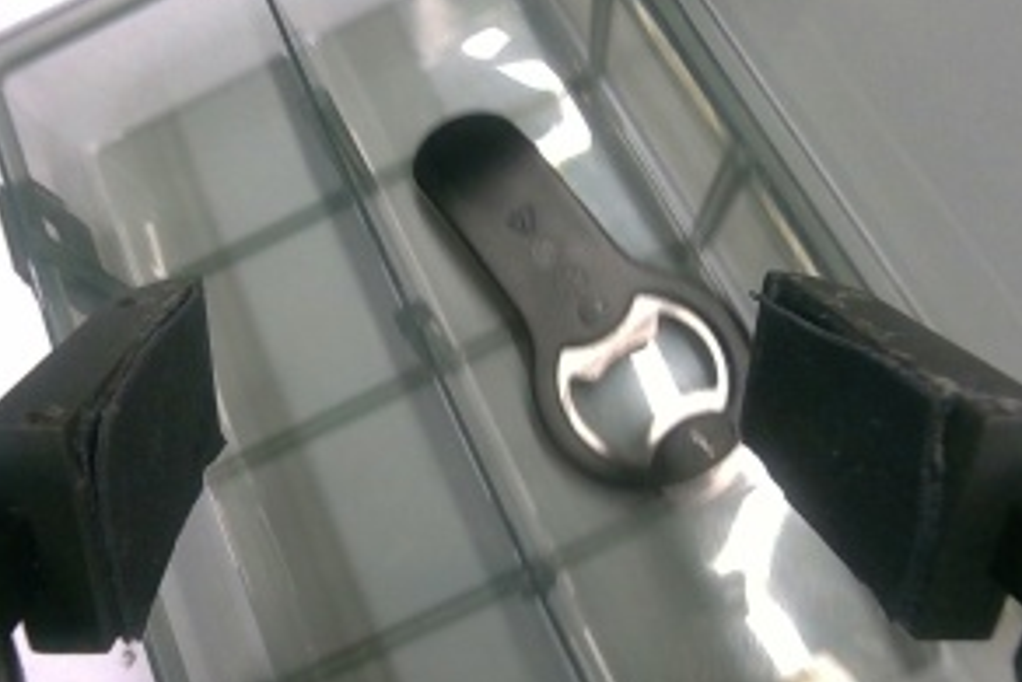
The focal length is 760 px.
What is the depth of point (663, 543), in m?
0.157
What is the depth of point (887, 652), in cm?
14.6
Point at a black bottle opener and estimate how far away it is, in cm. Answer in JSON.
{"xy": [600, 306], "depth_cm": 16.3}
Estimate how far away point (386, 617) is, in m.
0.162
